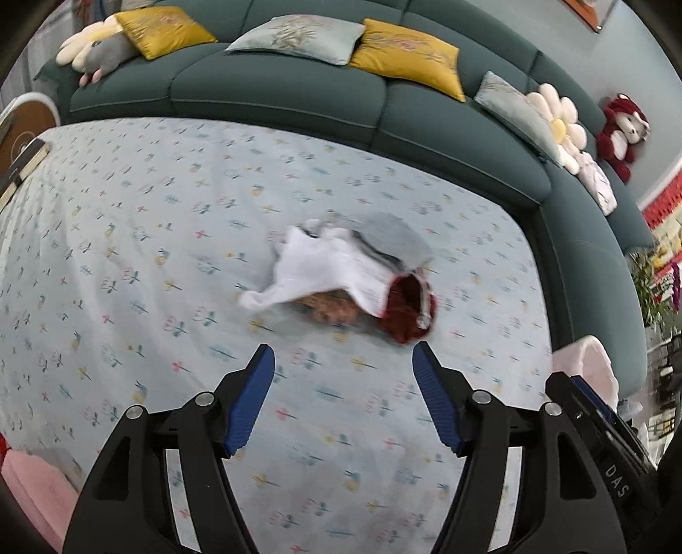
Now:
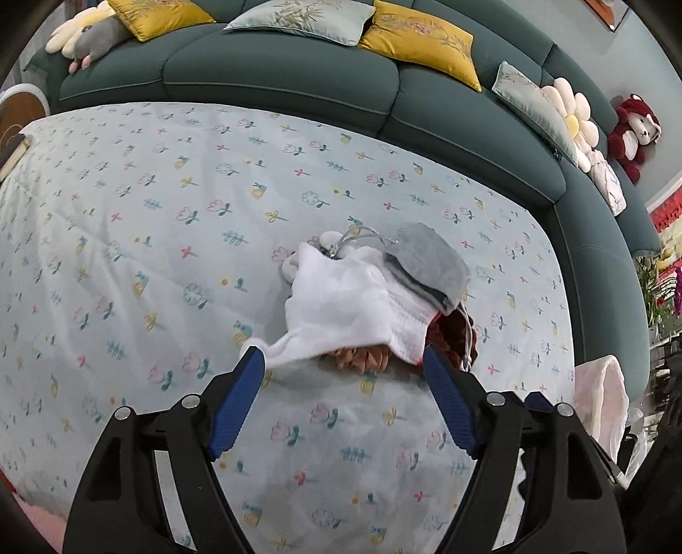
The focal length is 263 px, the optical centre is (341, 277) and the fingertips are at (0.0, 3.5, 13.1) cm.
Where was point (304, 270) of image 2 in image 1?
[290, 244]
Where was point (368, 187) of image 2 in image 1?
[346, 186]
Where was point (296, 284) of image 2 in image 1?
[283, 255]
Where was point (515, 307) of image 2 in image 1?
[480, 284]
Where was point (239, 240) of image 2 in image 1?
[242, 225]
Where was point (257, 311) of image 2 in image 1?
[253, 276]
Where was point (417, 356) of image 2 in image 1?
[379, 310]
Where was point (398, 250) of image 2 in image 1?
[362, 228]
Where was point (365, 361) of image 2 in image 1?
[336, 313]
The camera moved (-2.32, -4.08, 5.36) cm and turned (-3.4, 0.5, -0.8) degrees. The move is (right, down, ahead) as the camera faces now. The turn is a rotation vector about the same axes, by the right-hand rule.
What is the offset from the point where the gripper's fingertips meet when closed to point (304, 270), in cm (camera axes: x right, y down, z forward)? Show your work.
In image 1: (290, 244)
Lens distortion: small
Without the rotation = (290, 244) rotated by (3.4, -0.5, 0.8) degrees = (288, 227)
Shift in y = 227 - 270 = -43 px
Pixels from centre = 227 - 277 = -50 px
Depth = (focal length * move down - pixels from centre * move ahead) / shift = (263 * (-4.08) - (-50) * 5.36) / (-43) = (-1073.04 - (-268)) / (-43) = -805.04 / (-43) = 18.7 cm
Right of the camera = (x - centre x) * depth / focal length = (304 - 341) * 18.7 / 263 = -2.6 cm
Down from the camera = (y - centre y) * depth / focal length = (270 - 277) * 18.7 / 263 = -0.5 cm
From the fingertips = (right, down, depth) - fingertips = (-2.6, -0.5, 18.7) - (0.0, 3.5, 13.1) = (-2.6, -4.0, 5.6) cm
Between the fingers? no
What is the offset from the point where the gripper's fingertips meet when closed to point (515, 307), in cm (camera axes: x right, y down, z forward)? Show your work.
In image 1: (480, 284)
Lens distortion: too large to triangulate
Estimated depth ~ 24.9 cm
Right of the camera ~ 19.6 cm
Down from the camera ~ 3.5 cm
From the fingertips = (right, down, depth) - fingertips = (19.6, 3.5, 24.9) - (0.0, 3.5, 13.1) = (19.6, 0.0, 11.8) cm
Between the fingers? no
